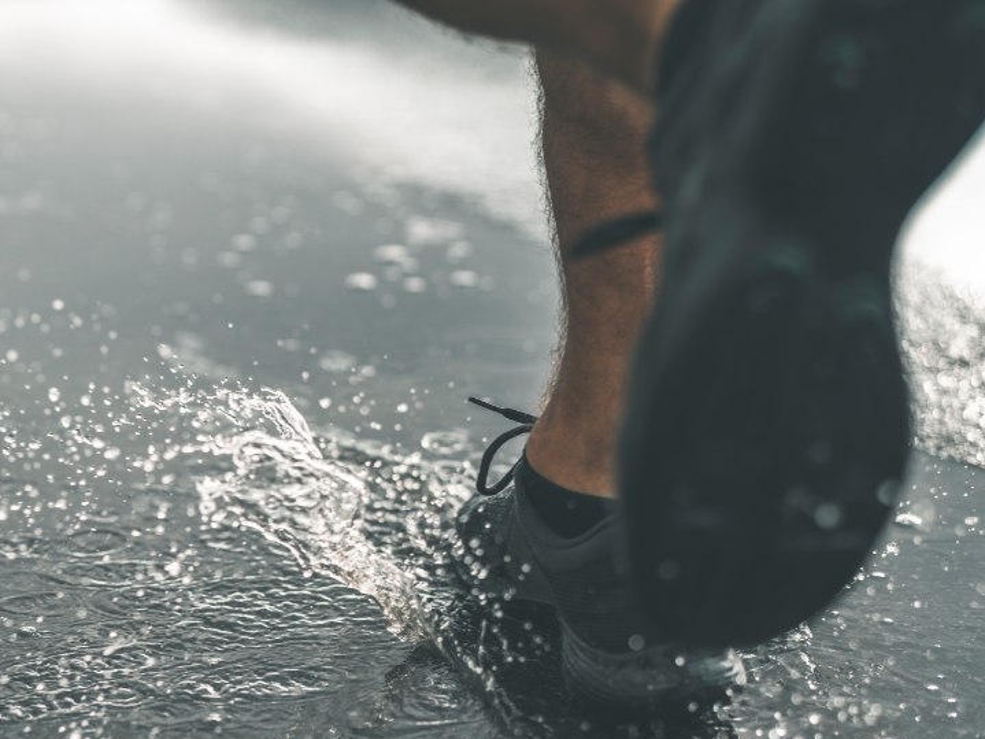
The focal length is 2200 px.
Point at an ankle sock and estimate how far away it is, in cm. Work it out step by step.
Position in the image: (562, 503)
Edge pixels: (518, 477), (596, 524)
Apparent span = √((596 - 518)² + (524 - 477)²) = 91 px
True span ≈ 5.4 cm
Distance = focal length × true span / apparent span = 2200 × 5.4 / 91 = 130.5 cm
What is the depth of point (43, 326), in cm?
182.8
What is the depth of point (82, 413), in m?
1.632
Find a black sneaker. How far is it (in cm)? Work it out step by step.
Position in the image: (577, 594)
Edge pixels: (476, 495), (692, 701)
Apparent span = √((692 - 476)² + (701 - 495)²) = 298 px
True span ≈ 17.1 cm
Distance = focal length × true span / apparent span = 2200 × 17.1 / 298 = 126.2 cm
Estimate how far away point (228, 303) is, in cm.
195.6
